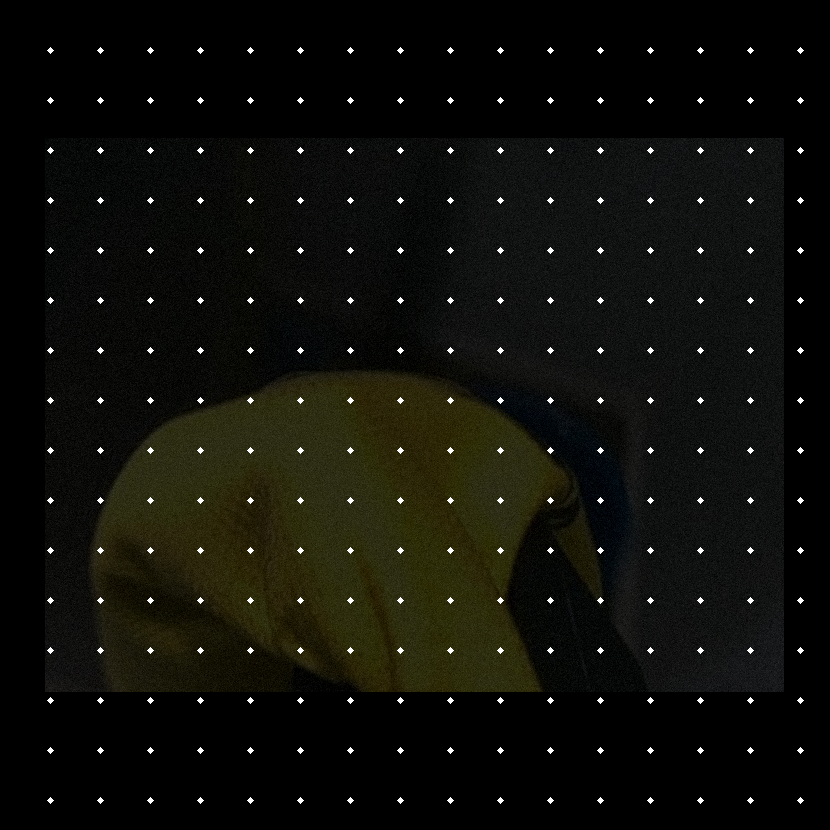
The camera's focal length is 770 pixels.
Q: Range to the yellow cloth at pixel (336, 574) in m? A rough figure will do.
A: 0.06
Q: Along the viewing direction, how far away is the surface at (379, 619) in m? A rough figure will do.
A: 0.06
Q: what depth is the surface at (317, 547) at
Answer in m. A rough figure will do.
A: 0.06
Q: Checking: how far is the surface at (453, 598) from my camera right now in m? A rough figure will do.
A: 0.06
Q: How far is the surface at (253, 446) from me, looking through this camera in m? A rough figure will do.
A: 0.07
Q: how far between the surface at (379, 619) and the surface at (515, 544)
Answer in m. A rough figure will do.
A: 0.02
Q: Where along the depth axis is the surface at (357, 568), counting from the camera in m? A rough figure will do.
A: 0.06
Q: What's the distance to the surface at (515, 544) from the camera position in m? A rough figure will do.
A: 0.08
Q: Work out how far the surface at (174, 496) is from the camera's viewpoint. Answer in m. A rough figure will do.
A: 0.08
